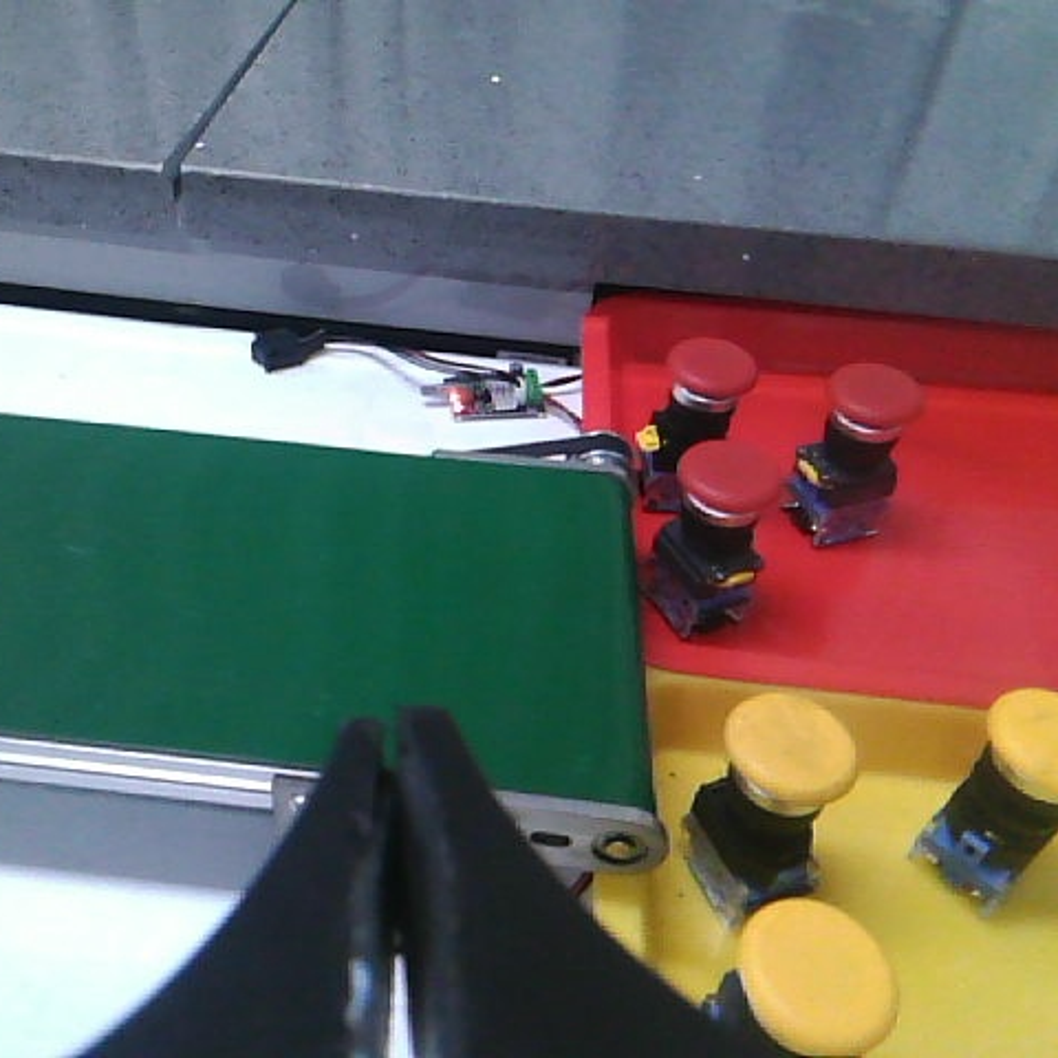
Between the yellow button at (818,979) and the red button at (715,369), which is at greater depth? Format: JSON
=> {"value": "red button"}
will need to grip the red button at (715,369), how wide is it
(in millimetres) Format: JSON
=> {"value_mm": 36}
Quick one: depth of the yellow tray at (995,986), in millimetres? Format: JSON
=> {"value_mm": 341}
